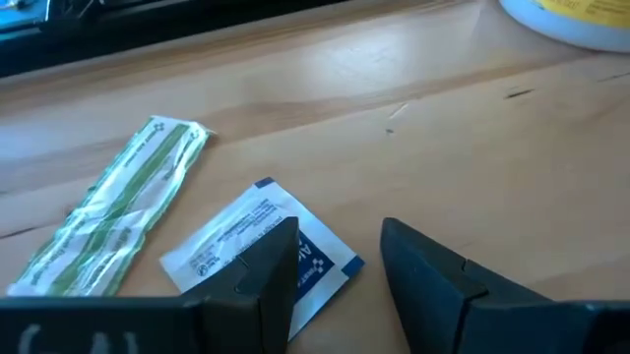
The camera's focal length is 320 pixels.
From the camera's point of view, how much farther is the surface at x=583, y=142 than the surface at x=148, y=280? -> Approx. 0.025 meters.
From the camera's point of view, how much farther is the surface at x=598, y=22 than the surface at x=463, y=269? -> Approx. 0.069 meters.
From the camera's point of view, how much farther is the surface at x=298, y=69 than the surface at x=260, y=209? -> Approx. 0.046 meters.
What distance separates the surface at x=86, y=155 from the camera? -> Approx. 0.141 meters.
